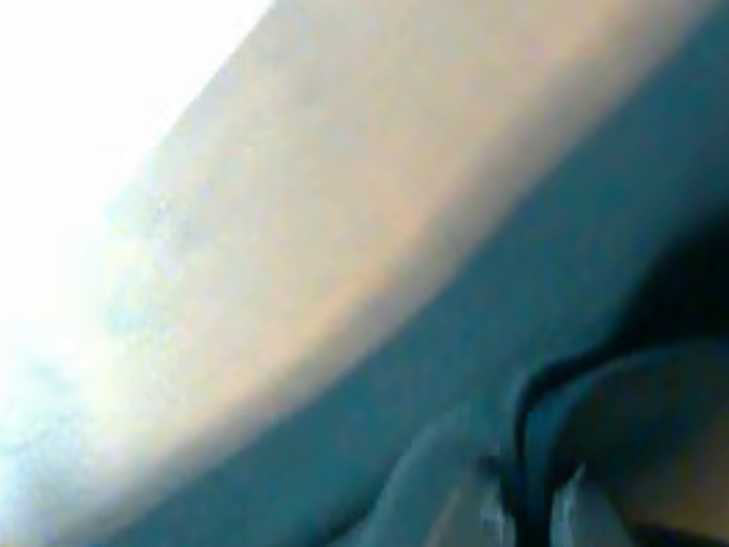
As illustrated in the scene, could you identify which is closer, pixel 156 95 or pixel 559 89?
pixel 559 89

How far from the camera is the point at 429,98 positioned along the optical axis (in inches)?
15.74

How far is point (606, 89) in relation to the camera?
31.1 centimetres

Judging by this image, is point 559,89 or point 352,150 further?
point 352,150

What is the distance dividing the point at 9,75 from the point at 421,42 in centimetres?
30.7

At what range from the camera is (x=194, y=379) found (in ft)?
1.72

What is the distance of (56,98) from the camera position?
62.0 centimetres

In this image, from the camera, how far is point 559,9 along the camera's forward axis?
1.122 ft

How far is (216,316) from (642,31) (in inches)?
11.68

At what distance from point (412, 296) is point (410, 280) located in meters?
0.01

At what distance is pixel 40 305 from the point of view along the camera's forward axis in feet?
2.41

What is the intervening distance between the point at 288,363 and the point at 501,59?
183mm

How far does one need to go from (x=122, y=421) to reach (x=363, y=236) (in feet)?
0.79

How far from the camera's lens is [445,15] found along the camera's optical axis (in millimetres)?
399

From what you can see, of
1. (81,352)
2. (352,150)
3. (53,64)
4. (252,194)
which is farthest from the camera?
(81,352)

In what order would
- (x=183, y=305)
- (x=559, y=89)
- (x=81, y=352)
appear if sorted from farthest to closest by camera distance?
(x=81, y=352)
(x=183, y=305)
(x=559, y=89)

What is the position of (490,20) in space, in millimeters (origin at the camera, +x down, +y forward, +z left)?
(-108, 375, -54)

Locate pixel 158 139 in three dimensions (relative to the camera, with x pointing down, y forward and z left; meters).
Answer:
(-0.089, 0.619, 0.131)

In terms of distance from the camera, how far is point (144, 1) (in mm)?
562

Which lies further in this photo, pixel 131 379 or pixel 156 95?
pixel 156 95

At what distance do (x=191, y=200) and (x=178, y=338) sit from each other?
0.08 metres

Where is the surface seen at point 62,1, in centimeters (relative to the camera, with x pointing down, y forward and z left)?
(-16.1, 55.5, 17.4)

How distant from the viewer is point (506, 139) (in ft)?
1.16
